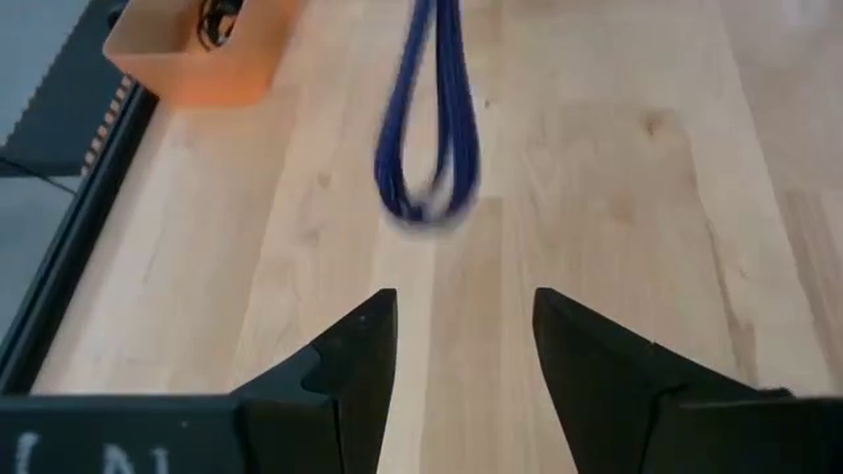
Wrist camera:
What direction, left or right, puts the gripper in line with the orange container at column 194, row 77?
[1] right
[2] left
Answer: 2
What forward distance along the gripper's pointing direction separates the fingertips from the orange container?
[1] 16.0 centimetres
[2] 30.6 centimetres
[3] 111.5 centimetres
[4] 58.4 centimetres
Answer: 2
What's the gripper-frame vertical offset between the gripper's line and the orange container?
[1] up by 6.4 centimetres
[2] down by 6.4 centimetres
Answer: 1
